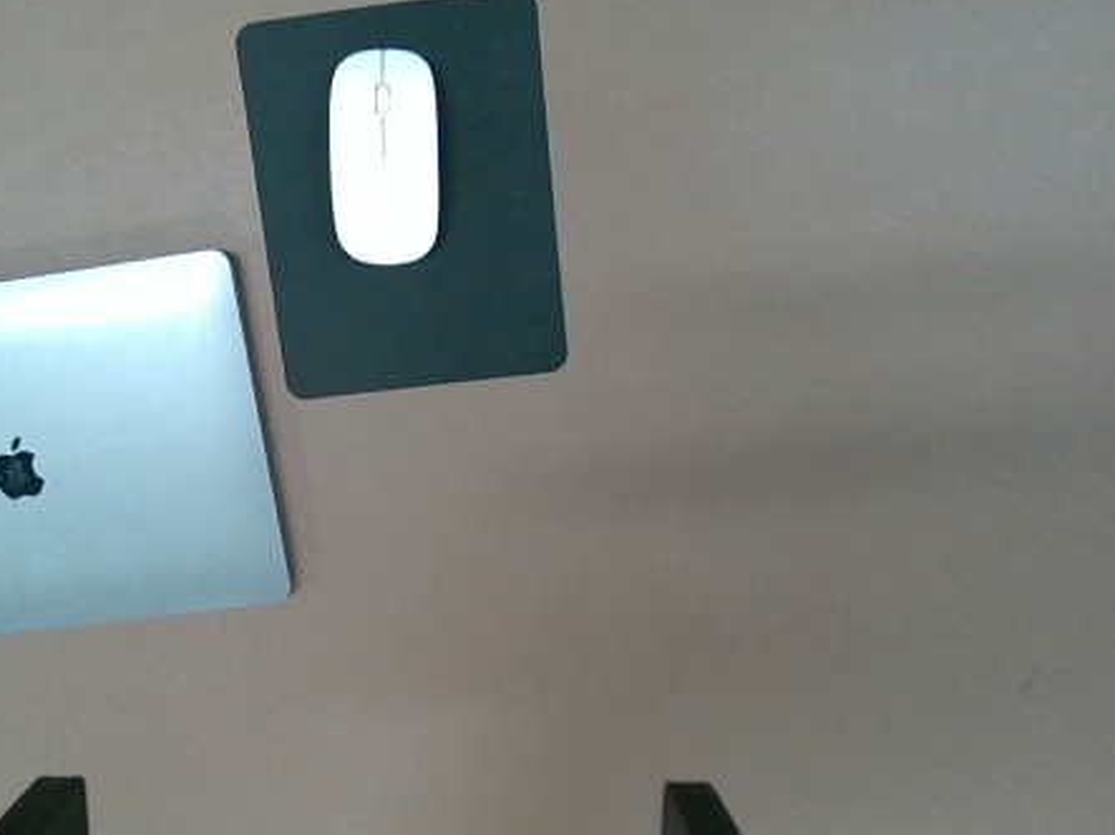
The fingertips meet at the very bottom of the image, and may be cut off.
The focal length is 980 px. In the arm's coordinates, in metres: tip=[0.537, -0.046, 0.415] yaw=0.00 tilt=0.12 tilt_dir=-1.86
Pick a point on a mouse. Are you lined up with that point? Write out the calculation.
Mouse: pixel (386, 99)
Where the gripper would land: (442, 426)
Offset right in the picture ≈ -0.025 m
Offset up in the picture ≈ 0.181 m
Picture right, in the arm's axes = (cos(yaw), sin(yaw)) = (cos(0.00), sin(0.00)) = (1.000, 0.000)
Picture up, in the arm's axes = (-sin(yaw), cos(yaw)) = (0.000, 1.000)
Move = offset right × picture right + offset up × picture up = -0.025 × (1.000, 0.000) + 0.181 × (0.000, 1.000) = (-0.025, 0.181) m
New position = tip + move = (0.537, -0.046) + (-0.025, 0.181) = (0.512, 0.135) m
Length of the move = √((-0.025)² + 0.181²) = 0.183 m
Lined up (within 0.02 m)? 0.183 ≥ 0.02, so no
